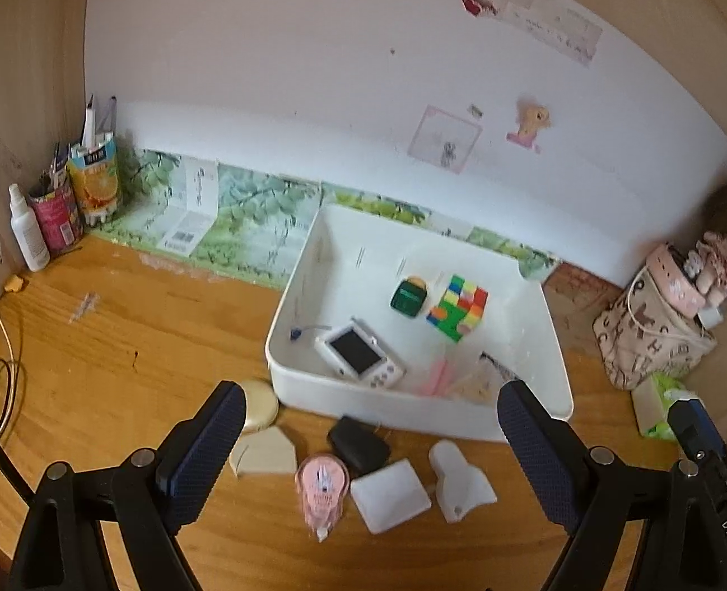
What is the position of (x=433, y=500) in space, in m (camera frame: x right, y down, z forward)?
(0.069, 0.205, 0.295)

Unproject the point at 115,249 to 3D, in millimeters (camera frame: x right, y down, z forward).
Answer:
(-359, -66, 401)

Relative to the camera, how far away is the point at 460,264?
46.7cm

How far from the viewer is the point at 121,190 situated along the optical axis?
0.465m

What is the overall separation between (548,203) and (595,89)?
0.175 metres

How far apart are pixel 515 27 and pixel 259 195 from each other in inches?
15.75

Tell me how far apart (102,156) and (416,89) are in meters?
0.429

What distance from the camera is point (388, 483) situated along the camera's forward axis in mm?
272

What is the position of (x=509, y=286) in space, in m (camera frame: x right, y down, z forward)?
(0.219, -0.013, 0.484)

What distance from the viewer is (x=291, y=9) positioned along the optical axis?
278 millimetres

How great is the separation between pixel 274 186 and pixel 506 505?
490 mm

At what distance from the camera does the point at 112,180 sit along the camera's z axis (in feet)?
1.284

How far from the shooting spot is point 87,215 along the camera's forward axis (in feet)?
1.287

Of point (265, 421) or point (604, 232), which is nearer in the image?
point (265, 421)

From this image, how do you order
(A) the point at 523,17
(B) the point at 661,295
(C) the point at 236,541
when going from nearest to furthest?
(C) the point at 236,541 < (A) the point at 523,17 < (B) the point at 661,295

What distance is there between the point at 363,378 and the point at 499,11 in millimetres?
425

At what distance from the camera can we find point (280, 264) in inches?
18.06

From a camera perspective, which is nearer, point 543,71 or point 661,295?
point 543,71

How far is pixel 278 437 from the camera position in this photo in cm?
28.5

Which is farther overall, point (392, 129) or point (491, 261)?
point (491, 261)

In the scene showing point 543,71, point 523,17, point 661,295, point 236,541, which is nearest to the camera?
point 236,541

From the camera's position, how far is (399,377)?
1.169 ft

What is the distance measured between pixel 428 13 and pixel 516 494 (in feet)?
1.758
